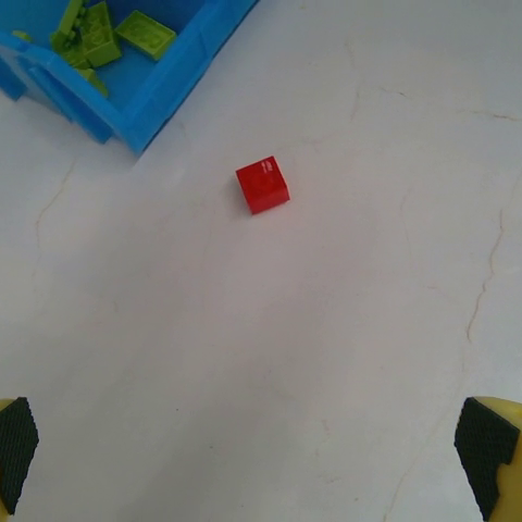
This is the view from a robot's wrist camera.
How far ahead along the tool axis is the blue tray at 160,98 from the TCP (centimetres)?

About 30.1 cm.

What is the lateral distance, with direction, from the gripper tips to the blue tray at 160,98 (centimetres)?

It comes to 6.5 cm to the left.

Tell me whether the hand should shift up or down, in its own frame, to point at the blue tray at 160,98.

It's up.

